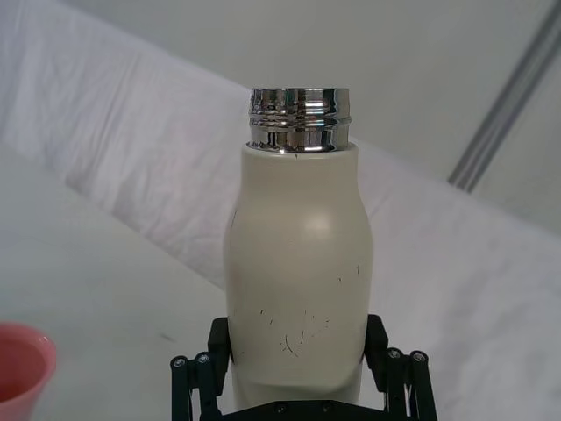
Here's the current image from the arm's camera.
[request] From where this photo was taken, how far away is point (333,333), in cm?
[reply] 14.0 cm
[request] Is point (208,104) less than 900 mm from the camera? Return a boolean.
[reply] true
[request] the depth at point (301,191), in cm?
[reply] 12.3 cm
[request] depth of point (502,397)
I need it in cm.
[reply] 49.9 cm
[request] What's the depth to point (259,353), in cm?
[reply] 14.4 cm
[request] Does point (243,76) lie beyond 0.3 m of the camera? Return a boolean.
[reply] true
